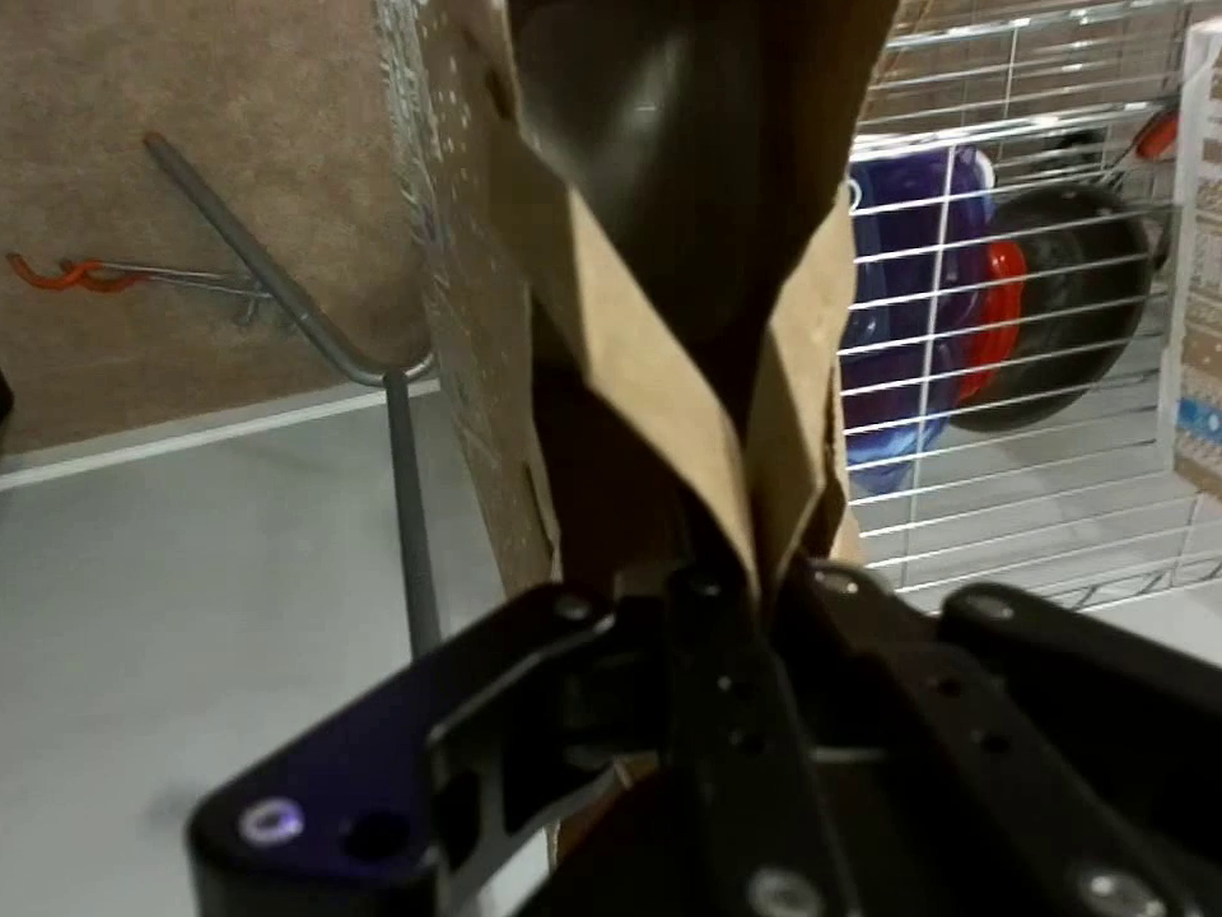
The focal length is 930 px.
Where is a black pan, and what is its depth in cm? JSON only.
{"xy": [1074, 293], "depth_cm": 90.2}
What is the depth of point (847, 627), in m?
0.119
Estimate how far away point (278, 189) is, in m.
1.432
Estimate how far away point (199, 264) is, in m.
1.464
